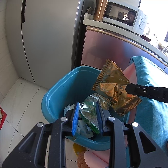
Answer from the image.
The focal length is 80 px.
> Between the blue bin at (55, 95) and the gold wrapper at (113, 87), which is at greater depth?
the blue bin
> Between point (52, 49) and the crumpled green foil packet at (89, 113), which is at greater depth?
point (52, 49)
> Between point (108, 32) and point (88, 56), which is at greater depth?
point (88, 56)
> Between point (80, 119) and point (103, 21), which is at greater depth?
point (103, 21)
